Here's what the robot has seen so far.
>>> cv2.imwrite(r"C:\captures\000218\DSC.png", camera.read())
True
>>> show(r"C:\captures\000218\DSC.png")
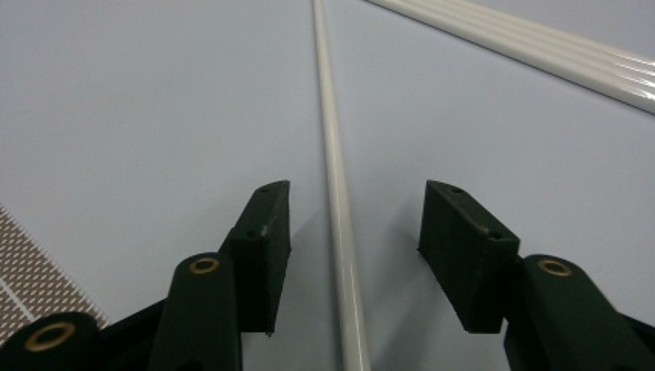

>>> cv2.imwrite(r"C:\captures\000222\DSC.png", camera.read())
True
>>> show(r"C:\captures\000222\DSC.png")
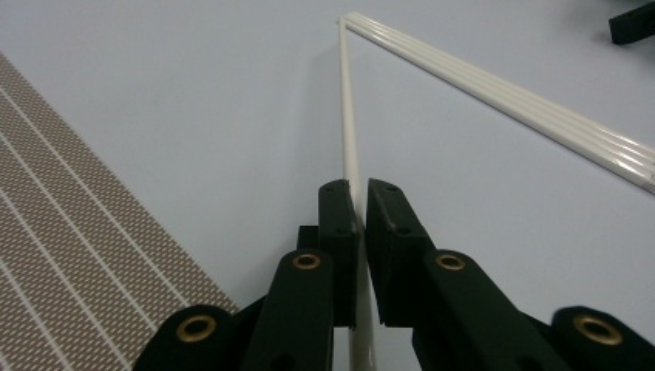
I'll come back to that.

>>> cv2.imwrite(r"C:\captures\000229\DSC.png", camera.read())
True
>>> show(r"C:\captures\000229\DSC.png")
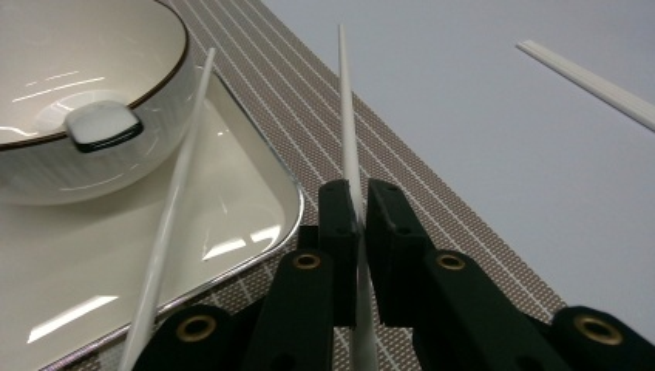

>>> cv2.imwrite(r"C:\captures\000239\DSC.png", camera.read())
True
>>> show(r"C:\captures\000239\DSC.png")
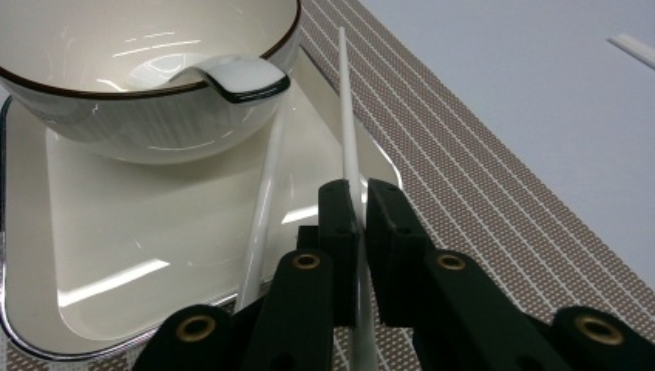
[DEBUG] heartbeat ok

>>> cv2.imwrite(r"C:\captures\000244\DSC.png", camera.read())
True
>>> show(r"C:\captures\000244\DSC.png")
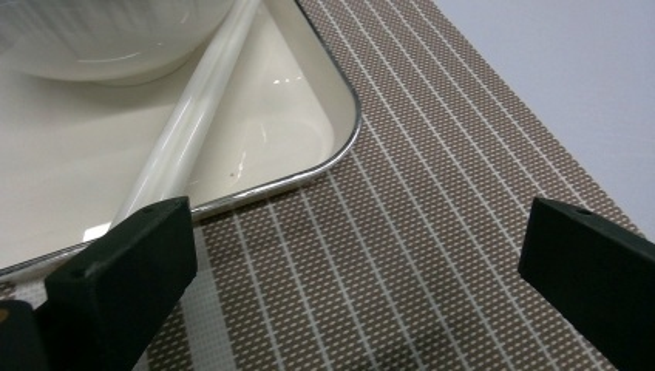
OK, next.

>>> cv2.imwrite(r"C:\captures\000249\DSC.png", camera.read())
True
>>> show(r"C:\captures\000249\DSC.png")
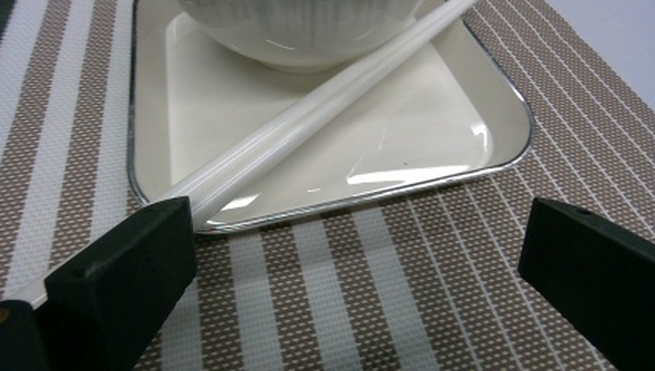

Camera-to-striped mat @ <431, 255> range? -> roughly 12.0cm
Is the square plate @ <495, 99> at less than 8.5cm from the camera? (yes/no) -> no
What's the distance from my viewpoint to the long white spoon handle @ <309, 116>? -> roughly 12.6cm
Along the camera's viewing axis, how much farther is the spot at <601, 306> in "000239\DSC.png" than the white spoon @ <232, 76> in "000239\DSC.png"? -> roughly 5.9cm
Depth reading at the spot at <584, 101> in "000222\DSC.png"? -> roughly 21.6cm
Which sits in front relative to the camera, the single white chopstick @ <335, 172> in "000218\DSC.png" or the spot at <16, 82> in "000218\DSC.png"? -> the single white chopstick @ <335, 172> in "000218\DSC.png"
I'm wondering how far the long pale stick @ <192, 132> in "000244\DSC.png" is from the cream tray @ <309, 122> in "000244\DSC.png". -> roughly 4.7cm
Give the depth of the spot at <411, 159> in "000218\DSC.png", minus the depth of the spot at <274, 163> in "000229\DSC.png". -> -4.8cm
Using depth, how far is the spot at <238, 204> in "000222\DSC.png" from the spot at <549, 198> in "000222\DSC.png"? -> roughly 15.4cm
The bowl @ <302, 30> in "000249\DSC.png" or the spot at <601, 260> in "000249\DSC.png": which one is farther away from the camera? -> the bowl @ <302, 30> in "000249\DSC.png"
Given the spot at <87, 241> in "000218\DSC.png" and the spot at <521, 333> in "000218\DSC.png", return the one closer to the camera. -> the spot at <521, 333> in "000218\DSC.png"
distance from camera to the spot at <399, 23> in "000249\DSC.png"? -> roughly 12.7cm
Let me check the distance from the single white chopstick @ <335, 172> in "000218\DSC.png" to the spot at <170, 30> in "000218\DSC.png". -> roughly 12.2cm
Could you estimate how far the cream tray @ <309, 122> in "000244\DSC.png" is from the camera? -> roughly 14.1cm
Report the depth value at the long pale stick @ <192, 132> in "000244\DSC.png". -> roughly 12.0cm
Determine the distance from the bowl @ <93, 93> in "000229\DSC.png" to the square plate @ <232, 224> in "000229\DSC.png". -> roughly 10.8cm
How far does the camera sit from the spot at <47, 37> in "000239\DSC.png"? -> roughly 13.8cm
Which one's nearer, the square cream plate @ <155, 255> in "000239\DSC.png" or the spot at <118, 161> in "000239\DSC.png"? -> the square cream plate @ <155, 255> in "000239\DSC.png"
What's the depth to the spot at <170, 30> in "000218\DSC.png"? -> roughly 17.1cm
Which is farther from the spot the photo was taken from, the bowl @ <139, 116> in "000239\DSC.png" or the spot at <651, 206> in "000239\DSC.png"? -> the spot at <651, 206> in "000239\DSC.png"
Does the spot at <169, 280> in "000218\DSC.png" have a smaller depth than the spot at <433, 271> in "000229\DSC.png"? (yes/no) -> no
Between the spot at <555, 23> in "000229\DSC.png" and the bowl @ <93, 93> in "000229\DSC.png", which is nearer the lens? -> the bowl @ <93, 93> in "000229\DSC.png"
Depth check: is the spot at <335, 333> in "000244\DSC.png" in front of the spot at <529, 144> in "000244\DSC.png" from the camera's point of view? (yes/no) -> yes
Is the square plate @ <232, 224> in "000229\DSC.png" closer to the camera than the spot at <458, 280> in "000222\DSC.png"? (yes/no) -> no
